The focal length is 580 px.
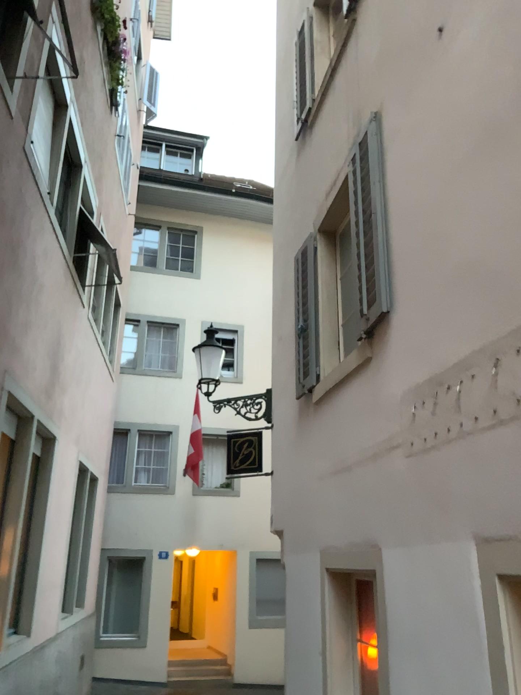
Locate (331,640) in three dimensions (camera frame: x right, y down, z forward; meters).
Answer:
(0.54, 2.28, 4.41)

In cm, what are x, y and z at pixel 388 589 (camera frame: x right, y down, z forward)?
(73, 142, 331)

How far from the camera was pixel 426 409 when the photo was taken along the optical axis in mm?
3057

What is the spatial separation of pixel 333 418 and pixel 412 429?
58.6 inches

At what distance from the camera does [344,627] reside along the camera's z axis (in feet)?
14.6

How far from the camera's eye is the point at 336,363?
4.84m

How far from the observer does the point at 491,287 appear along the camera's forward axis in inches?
101

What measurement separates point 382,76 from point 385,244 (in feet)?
4.33

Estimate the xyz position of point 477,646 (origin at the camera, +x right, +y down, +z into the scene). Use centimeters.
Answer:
(92, 129, 246)

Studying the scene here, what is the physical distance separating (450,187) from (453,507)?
159cm

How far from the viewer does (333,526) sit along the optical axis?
171 inches

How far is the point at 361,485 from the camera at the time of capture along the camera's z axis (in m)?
3.89

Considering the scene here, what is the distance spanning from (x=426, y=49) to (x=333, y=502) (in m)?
3.14

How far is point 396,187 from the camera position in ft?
12.1

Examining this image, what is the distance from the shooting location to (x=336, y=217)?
4.97 metres

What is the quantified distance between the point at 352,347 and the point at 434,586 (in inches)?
74.1

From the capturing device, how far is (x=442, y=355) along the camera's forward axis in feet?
9.71
